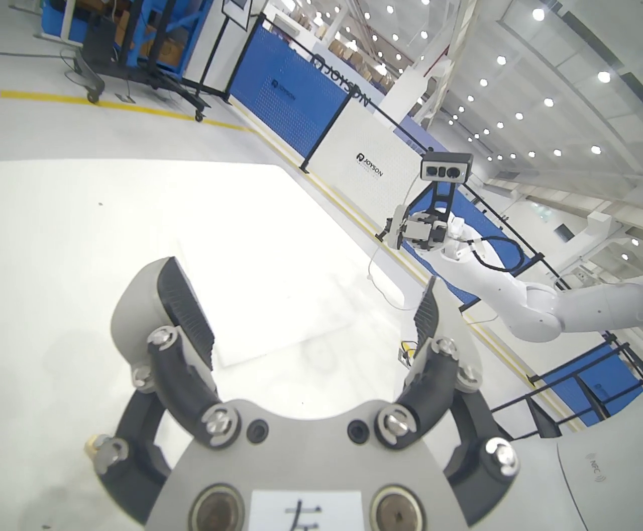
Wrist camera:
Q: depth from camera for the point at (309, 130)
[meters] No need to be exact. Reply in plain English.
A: I'd say 3.0 m.
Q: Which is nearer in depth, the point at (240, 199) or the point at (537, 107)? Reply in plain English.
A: The point at (240, 199) is nearer the lens.
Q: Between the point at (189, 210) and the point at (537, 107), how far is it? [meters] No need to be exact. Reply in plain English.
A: Roughly 6.4 m.
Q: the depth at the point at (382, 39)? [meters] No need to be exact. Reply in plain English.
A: The depth is 5.1 m.
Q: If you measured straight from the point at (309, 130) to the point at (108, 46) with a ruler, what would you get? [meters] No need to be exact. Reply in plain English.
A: They're about 2.0 m apart.
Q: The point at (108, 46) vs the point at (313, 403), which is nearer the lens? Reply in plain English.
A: The point at (313, 403) is closer.
